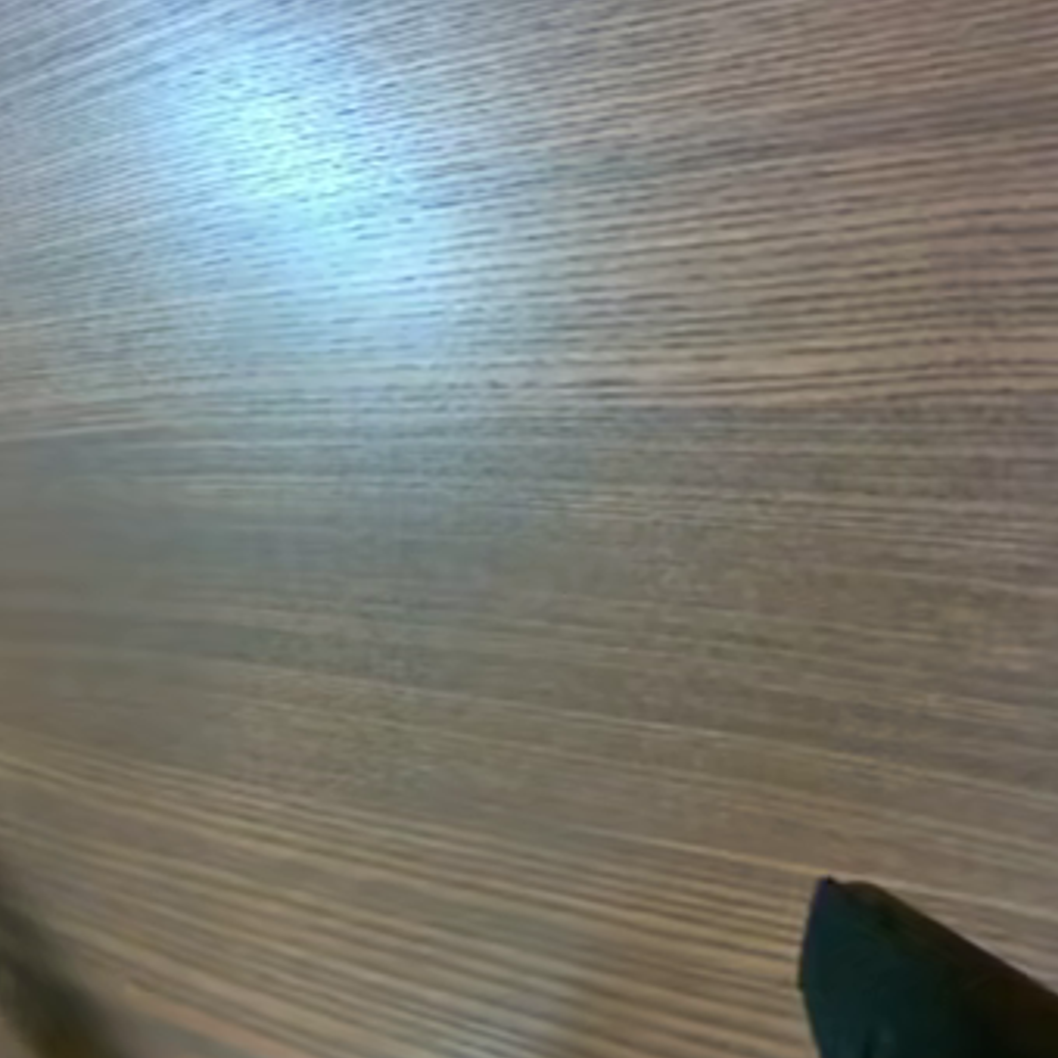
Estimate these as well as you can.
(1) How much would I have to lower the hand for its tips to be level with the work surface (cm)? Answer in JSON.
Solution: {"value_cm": 16.5}
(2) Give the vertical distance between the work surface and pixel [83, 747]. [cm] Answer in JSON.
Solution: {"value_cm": 0.0}
